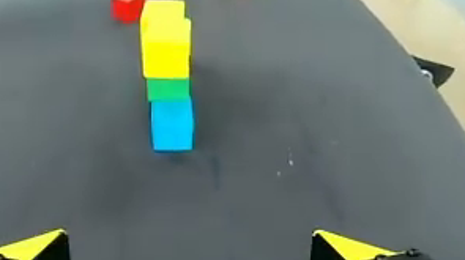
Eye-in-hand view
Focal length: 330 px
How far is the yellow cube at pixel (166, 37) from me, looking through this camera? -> About 20.4 cm.
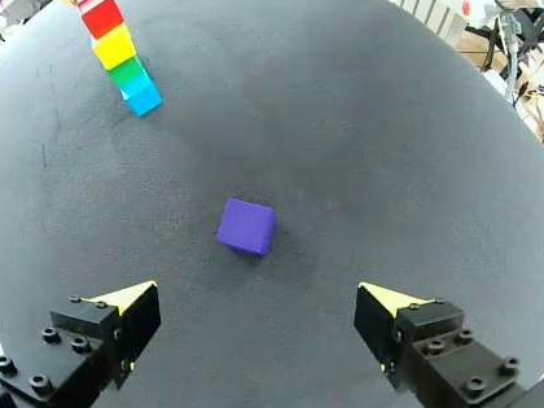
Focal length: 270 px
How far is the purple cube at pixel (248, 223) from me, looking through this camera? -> About 17.3 cm.
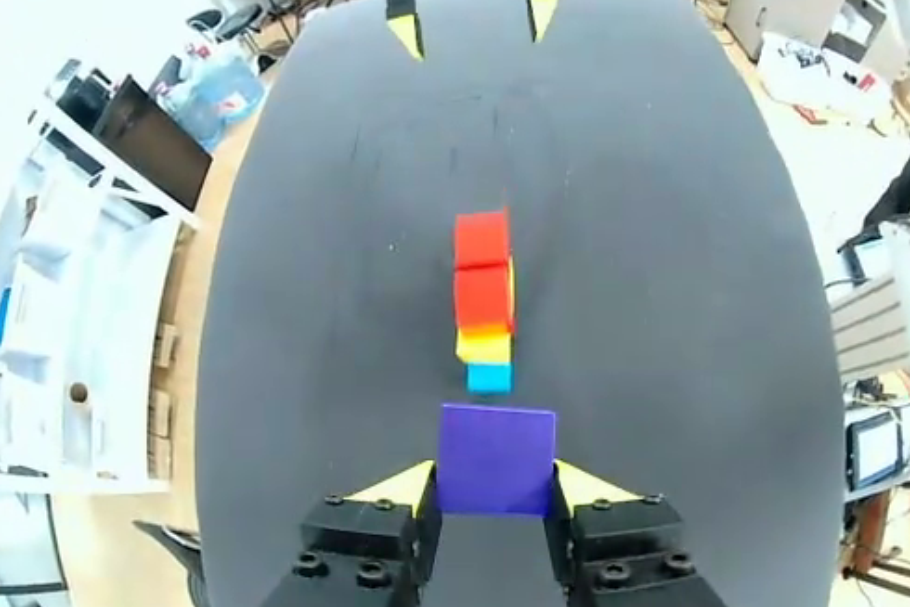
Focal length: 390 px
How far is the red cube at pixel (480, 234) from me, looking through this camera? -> About 22.1 cm.
